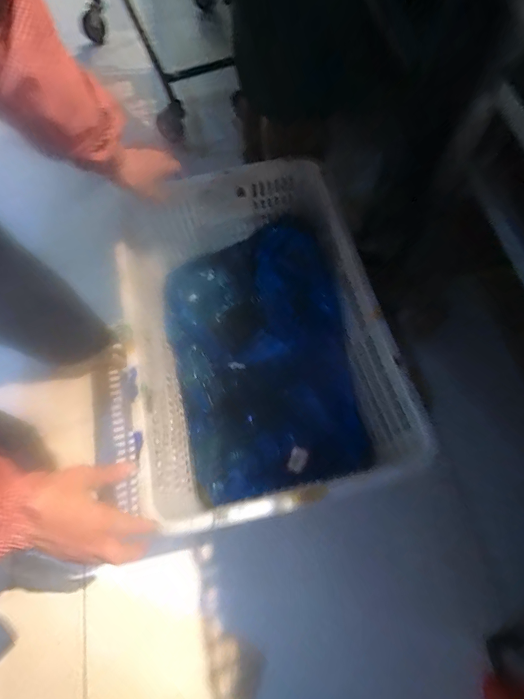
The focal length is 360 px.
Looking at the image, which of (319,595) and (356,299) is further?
(319,595)

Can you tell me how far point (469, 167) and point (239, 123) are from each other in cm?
91.6

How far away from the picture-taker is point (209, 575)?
2.426 feet

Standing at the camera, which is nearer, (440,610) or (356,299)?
(356,299)

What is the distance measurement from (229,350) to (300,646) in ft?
1.918

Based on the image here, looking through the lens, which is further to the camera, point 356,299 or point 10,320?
point 10,320

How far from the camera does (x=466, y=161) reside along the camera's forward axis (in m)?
0.514

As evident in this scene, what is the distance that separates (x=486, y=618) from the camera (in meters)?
0.660

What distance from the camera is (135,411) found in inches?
21.28

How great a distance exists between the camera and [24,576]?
28.94 inches

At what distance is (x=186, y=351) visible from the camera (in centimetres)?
76.8

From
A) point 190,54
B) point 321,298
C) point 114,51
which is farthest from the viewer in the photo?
point 190,54

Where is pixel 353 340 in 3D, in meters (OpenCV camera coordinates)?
(0.175, -0.017, 0.693)

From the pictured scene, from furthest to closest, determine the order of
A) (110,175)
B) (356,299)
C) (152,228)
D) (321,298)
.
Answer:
(152,228)
(321,298)
(356,299)
(110,175)

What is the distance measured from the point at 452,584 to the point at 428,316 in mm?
604

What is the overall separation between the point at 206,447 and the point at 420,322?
0.661 m

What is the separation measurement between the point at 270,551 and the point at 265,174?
0.805 metres

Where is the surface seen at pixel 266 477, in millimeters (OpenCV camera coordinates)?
(9, 251, 715)

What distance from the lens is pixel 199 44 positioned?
1607 mm

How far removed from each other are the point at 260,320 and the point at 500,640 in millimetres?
711

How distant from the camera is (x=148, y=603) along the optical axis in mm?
726

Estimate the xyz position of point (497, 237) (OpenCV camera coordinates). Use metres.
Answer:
(0.340, -0.161, 0.525)

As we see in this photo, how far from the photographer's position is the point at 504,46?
1.331 feet
